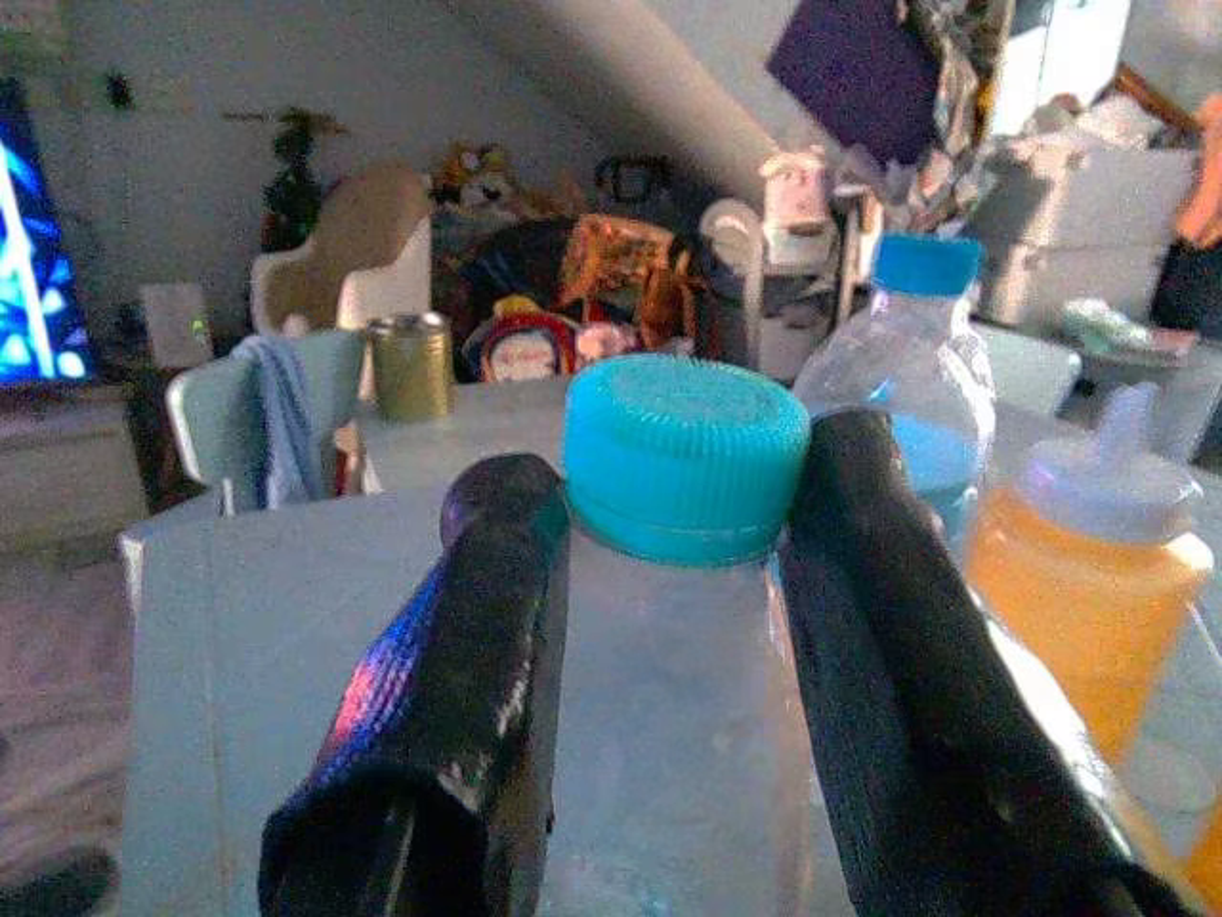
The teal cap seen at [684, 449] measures 29 mm across.
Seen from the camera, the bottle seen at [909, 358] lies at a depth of 229 mm.
